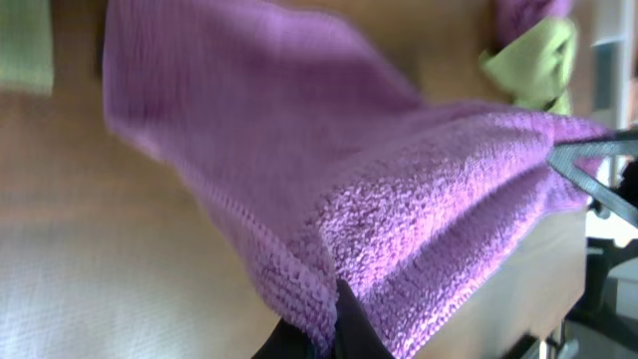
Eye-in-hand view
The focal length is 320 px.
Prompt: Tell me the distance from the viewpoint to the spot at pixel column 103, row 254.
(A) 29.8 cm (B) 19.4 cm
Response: (B)

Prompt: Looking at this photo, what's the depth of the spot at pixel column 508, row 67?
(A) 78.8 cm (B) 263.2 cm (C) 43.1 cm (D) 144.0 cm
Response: (C)

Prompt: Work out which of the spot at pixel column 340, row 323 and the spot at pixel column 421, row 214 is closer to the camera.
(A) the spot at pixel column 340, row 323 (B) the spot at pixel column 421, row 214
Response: (A)

